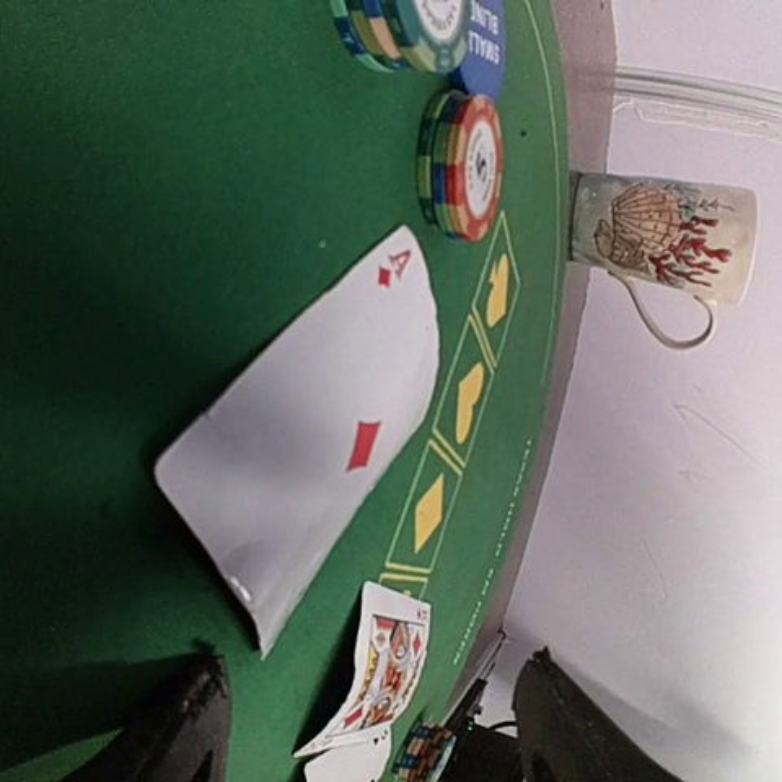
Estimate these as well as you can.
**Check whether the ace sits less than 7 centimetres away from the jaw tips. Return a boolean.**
True

